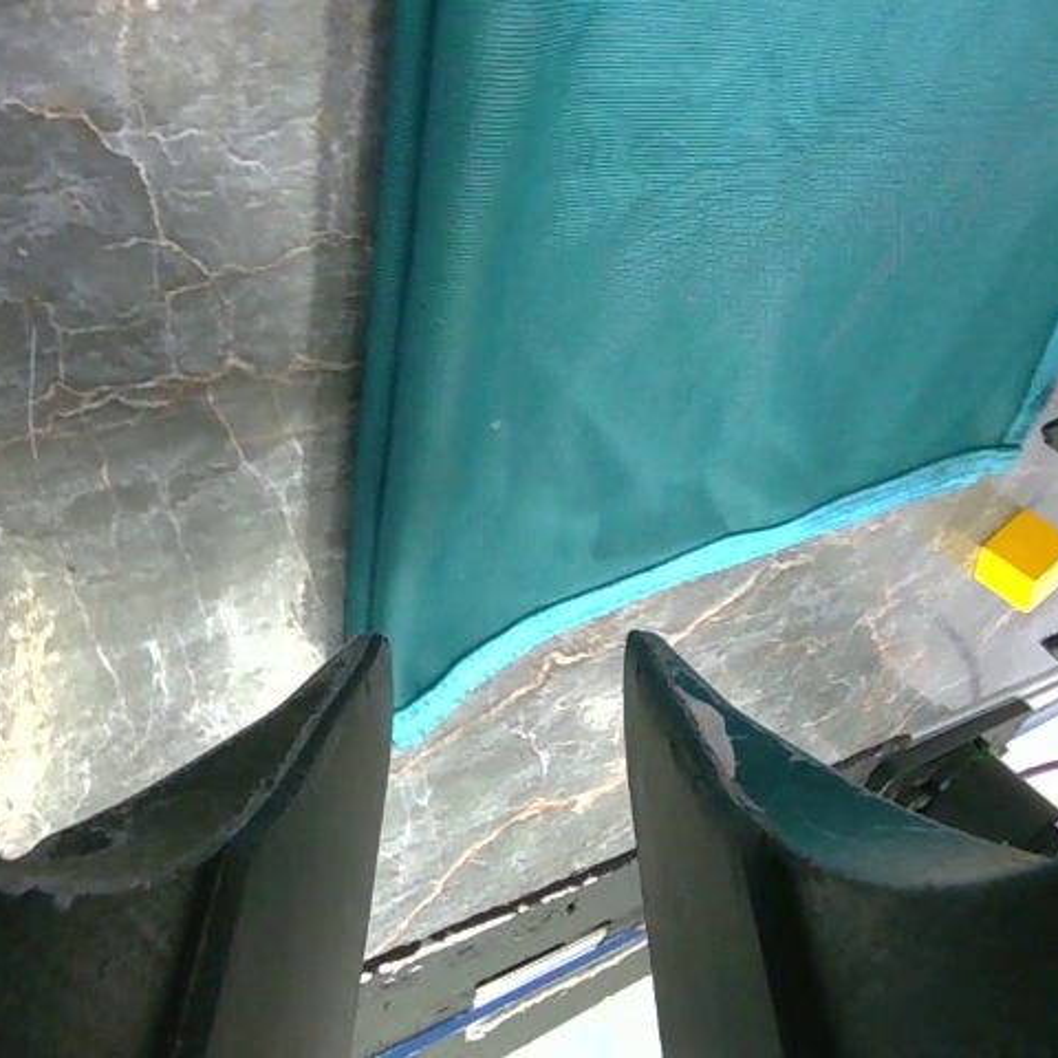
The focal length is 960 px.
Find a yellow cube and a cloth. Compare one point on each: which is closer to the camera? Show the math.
Yellow cube: at (1023, 567), depth ≈ 37.1 cm
Cloth: at (757, 214), depth ≈ 17.5 cm
Depths: 17.5 < 37.1
Closer to the camera: cloth
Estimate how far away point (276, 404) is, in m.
0.14
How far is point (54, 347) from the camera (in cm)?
11.6
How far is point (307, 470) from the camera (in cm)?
15.1
